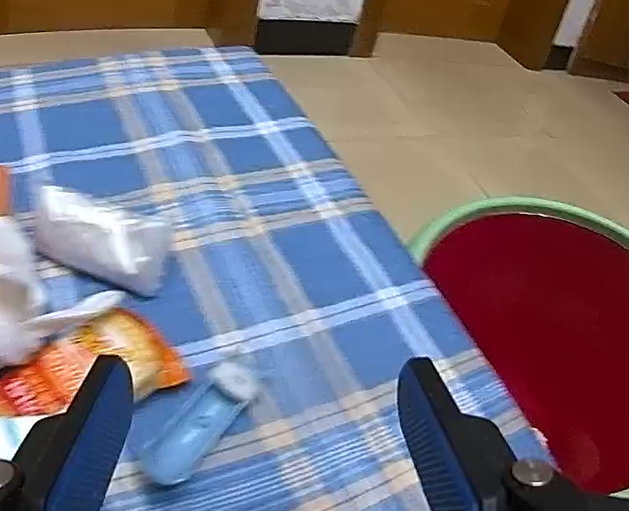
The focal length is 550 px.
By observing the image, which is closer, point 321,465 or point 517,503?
point 517,503

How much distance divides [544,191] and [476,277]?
1169 millimetres

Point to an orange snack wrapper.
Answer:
(84, 356)

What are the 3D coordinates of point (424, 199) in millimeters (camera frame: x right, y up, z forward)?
(267, 134, 1306)

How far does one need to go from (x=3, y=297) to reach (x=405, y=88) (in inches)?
66.04

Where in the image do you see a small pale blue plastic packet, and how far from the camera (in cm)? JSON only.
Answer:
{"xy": [194, 420], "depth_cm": 20.9}

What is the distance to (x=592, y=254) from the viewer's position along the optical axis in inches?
16.10

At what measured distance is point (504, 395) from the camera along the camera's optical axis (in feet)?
0.829

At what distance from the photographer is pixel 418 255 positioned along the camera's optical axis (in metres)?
0.344

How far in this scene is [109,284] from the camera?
24.6cm

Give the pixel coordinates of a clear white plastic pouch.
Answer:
(105, 238)

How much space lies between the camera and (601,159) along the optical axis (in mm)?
1712

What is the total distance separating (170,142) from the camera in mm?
328

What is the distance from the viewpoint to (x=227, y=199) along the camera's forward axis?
30.5 cm

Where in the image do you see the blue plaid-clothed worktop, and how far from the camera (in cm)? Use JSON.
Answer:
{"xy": [243, 208], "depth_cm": 30.3}

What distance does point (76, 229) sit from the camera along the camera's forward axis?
23.3cm

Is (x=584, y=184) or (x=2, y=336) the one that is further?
(x=584, y=184)

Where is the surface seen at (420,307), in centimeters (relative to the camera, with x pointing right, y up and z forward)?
(5.4, -2.7, 27.8)

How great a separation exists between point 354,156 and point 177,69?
3.297 feet

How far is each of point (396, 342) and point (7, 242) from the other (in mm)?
179

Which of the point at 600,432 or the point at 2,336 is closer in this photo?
the point at 2,336
